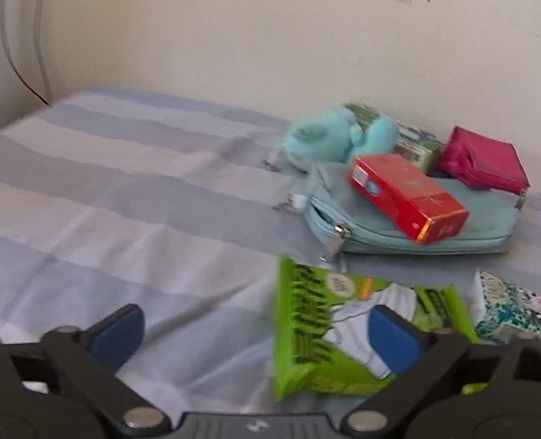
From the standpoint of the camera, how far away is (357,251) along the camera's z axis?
273mm

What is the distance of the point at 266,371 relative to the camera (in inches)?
7.35

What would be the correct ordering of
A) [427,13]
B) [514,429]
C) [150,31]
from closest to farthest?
[514,429] < [427,13] < [150,31]

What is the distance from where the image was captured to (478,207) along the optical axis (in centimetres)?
32.9

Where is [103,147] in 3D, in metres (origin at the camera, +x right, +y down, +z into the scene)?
(-0.166, -0.073, 0.351)

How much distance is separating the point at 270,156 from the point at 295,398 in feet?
0.89

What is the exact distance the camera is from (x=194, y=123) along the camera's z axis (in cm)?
43.6

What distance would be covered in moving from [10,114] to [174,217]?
460 mm

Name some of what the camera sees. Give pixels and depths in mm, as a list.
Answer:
- crinkly lime-green plastic wipes packet (346,331): 182 mm
- mint plush toy (323,139): 335 mm

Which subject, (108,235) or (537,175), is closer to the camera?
(108,235)

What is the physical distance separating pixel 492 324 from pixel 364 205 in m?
0.13

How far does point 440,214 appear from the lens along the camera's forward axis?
0.25m

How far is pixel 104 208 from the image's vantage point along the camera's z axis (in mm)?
272

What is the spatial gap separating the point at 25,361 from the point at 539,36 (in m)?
0.61

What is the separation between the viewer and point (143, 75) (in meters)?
0.51

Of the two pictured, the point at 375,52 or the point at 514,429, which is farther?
the point at 375,52

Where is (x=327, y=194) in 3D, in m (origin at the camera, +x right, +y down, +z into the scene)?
(0.042, -0.018, 0.278)

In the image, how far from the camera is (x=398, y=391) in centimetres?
6.9
